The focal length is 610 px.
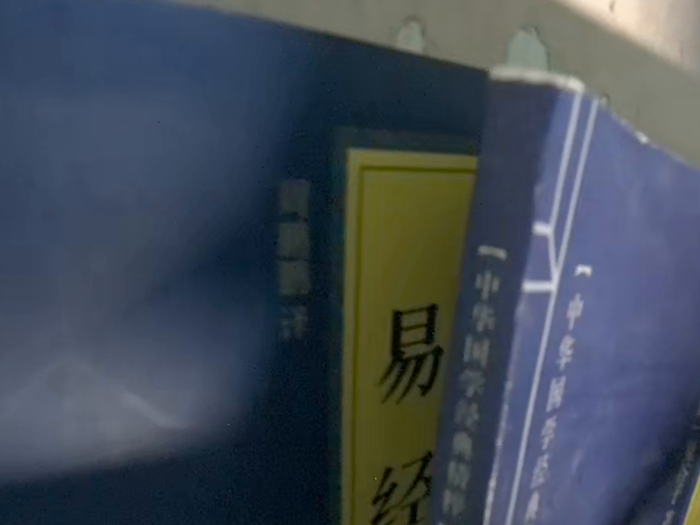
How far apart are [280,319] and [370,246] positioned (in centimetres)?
1.8

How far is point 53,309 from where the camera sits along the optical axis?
7.4 centimetres

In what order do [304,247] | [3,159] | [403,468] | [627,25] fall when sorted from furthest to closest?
[627,25] > [403,468] > [304,247] > [3,159]

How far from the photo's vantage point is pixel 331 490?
0.10 metres

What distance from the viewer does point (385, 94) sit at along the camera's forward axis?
96 mm

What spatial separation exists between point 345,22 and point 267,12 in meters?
0.01

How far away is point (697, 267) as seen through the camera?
0.09 m

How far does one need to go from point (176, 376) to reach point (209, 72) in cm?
3.4

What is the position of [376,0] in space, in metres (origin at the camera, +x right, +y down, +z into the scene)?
(0.006, -0.035, 0.103)

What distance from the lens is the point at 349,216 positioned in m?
0.10

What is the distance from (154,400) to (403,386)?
4.2cm

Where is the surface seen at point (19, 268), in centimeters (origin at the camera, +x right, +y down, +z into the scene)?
(-3.1, 0.2, 7.1)

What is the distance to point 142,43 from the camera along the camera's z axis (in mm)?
77

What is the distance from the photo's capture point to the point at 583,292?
0.253 ft

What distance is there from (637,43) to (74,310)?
0.446 feet

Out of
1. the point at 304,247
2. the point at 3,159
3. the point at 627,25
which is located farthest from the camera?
the point at 627,25

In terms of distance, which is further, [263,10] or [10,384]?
[263,10]

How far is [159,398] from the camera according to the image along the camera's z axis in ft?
0.27

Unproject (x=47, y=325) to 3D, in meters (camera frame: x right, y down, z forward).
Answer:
(-0.030, 0.007, 0.074)

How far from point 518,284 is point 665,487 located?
6.9cm

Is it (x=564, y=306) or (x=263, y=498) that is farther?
(x=263, y=498)

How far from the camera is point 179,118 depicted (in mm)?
79

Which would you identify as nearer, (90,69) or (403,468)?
(90,69)
